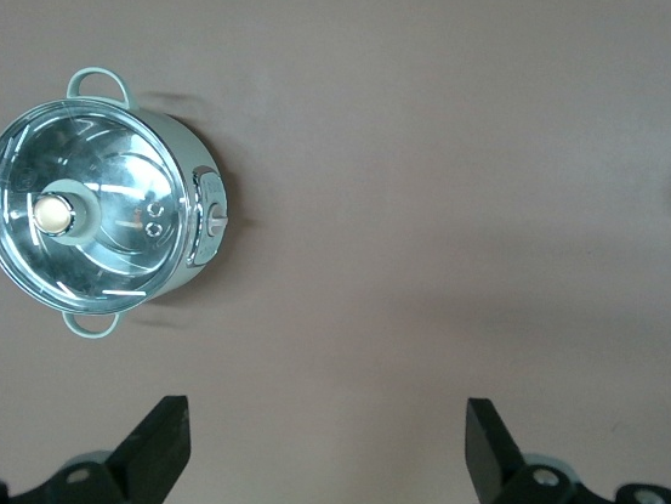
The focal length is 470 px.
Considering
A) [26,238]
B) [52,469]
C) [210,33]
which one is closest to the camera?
[26,238]

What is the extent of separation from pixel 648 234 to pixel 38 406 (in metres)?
0.913

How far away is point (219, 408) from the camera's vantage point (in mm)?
704

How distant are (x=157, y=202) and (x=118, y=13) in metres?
0.260

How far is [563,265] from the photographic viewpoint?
0.621 metres

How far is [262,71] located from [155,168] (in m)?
0.187

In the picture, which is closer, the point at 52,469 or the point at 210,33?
the point at 210,33

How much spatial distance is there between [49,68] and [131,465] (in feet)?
2.283

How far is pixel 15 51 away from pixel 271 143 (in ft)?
1.209

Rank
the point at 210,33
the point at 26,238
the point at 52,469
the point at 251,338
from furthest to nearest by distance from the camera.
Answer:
the point at 52,469 → the point at 251,338 → the point at 210,33 → the point at 26,238

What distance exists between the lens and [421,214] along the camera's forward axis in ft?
2.065

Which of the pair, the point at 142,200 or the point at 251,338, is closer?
the point at 142,200

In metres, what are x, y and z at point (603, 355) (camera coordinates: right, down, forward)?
(0.373, 0.144, 0.635)

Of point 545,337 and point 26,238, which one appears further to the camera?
point 545,337

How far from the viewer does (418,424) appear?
0.677 metres

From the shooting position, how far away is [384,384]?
0.673 metres

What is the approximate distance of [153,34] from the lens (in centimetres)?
62.6

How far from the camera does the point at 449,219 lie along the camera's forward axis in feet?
2.056

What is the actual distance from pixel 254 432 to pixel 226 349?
13.4cm

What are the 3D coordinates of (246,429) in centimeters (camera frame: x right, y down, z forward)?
(-13.1, 26.2, 70.5)

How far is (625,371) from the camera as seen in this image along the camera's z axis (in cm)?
63.6

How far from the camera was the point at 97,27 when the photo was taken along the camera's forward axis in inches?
24.86

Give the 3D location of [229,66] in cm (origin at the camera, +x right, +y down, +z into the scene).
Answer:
(-13.9, -24.6, 62.3)
